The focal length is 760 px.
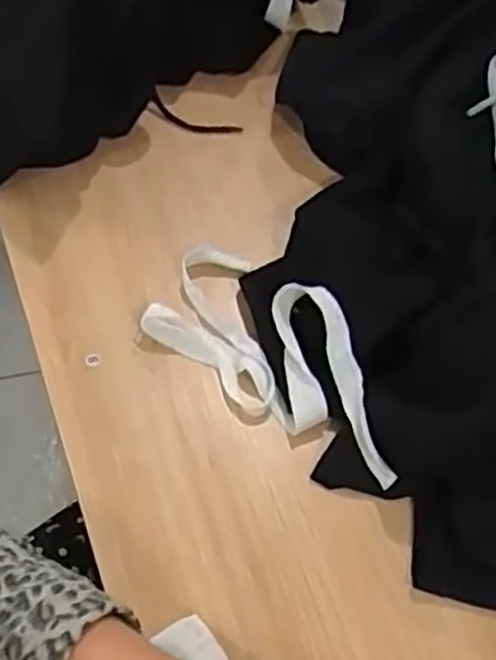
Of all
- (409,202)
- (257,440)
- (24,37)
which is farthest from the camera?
(24,37)

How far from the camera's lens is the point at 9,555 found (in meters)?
0.29

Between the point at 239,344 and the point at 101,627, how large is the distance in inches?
13.92

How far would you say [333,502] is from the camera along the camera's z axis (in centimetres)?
53.5

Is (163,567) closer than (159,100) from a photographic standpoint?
Yes

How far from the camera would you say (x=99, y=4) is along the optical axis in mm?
654

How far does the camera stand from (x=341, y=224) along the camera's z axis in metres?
0.64

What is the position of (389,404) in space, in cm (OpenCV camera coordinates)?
(9.9, 5.4, 53.5)

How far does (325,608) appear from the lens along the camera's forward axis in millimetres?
493

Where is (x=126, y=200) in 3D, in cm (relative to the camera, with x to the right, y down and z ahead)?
(-10.3, -10.4, 67.0)

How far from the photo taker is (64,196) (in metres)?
0.67

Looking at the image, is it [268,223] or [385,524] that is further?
[268,223]

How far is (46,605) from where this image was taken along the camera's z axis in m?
0.26

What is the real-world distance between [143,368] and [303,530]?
175mm

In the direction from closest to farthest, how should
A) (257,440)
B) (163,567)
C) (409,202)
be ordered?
(163,567) → (257,440) → (409,202)

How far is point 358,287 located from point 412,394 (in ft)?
0.33

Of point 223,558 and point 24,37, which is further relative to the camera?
point 24,37

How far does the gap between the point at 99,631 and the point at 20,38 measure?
1.858 ft

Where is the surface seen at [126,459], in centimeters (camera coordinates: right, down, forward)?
(-8.9, 9.6, 54.5)

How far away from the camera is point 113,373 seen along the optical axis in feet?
1.91

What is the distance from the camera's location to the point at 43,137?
27.19 inches

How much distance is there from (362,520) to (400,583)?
0.05 meters

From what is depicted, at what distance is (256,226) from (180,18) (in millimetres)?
170
